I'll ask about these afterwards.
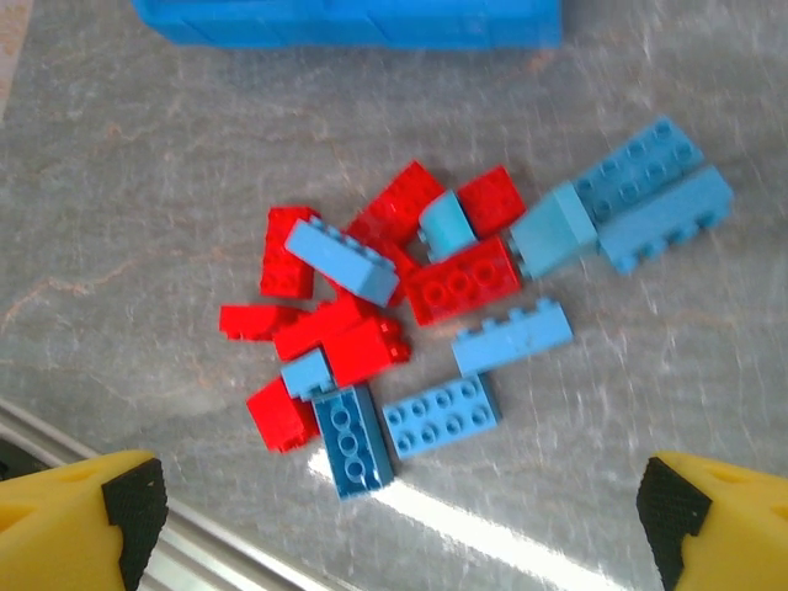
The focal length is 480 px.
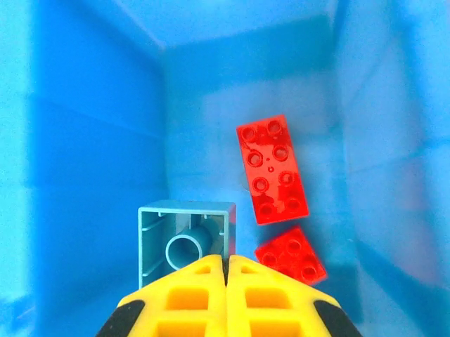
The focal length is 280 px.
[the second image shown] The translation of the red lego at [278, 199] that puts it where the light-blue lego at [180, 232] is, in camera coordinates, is 2 in left, 0 in down and 2 in back.
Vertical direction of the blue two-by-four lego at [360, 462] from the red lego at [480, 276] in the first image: down
